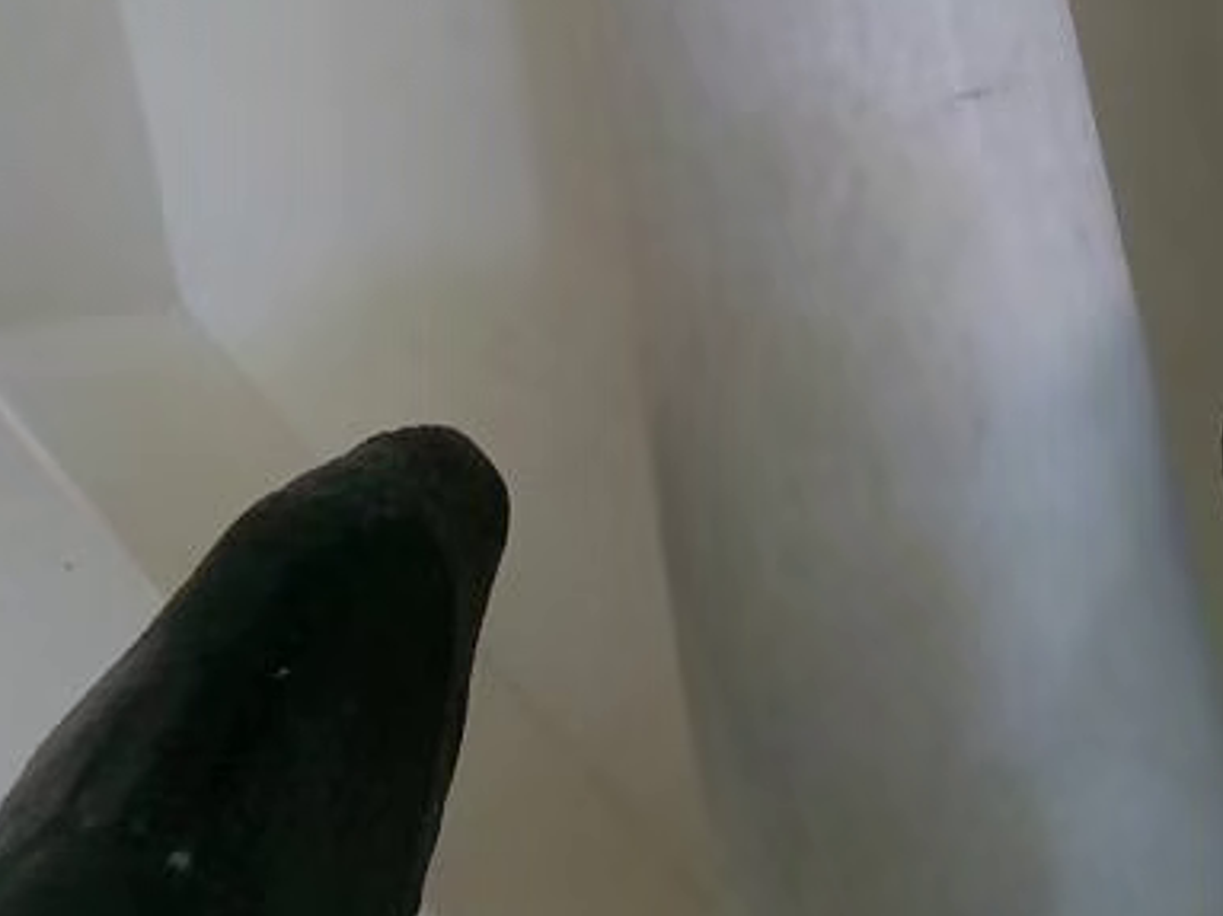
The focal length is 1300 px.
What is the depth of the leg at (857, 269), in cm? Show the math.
True span ≈ 3.6 cm
Endpoints: (653, 314), (1112, 215)
Span in the image = √((1112 − 653)² + (314 − 215)²) = 470 px
Depth = focal length × true span / span in the image = 1300 × 3.6 / 470 = 10.0 cm
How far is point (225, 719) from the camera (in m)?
0.065
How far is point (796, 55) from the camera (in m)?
0.097
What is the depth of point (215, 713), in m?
0.065
